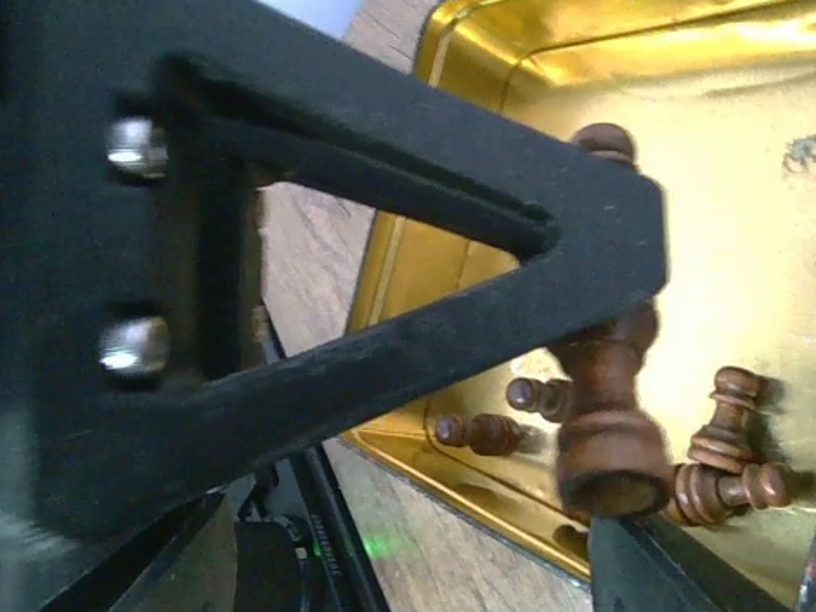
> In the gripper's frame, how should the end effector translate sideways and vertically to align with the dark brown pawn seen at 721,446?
right 3.2 in; down 1.6 in
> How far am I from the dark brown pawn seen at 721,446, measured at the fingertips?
approx. 4.5 in
